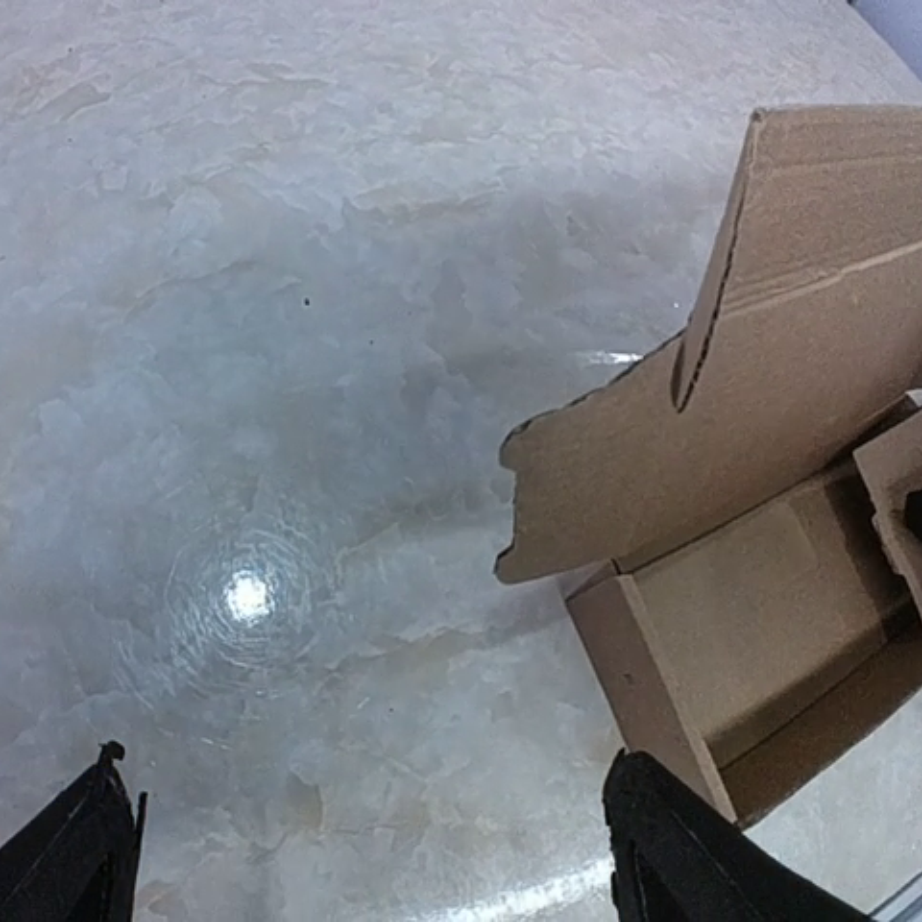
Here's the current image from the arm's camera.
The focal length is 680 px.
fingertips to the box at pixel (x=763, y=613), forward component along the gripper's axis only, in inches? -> 5.0 in ahead.
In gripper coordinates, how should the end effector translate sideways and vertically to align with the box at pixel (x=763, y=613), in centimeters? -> It's 16.6 cm to the right and 7.6 cm down in the gripper's frame.
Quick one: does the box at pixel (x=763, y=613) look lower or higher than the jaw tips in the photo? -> In the photo, the box at pixel (x=763, y=613) appears higher than the jaw tips.
